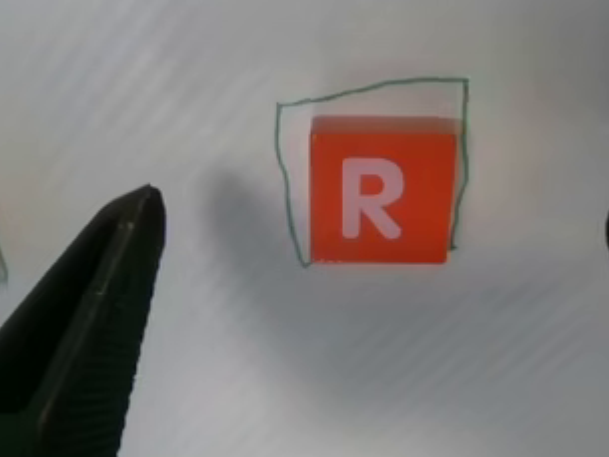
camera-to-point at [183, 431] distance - 17.4 cm.
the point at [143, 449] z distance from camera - 17.7 cm.
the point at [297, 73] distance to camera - 13.9 cm.
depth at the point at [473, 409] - 16.8 cm.
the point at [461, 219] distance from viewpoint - 15.0 cm.
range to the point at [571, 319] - 15.8 cm.
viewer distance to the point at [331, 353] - 16.4 cm.
